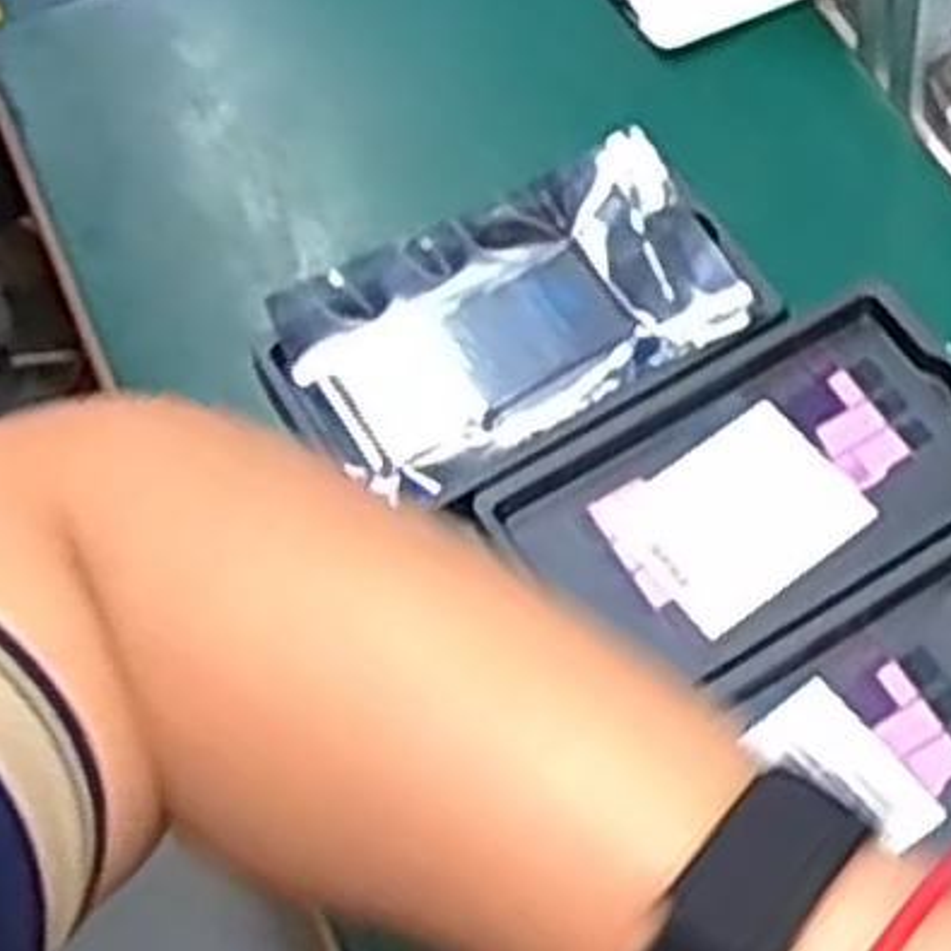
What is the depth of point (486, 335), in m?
0.58
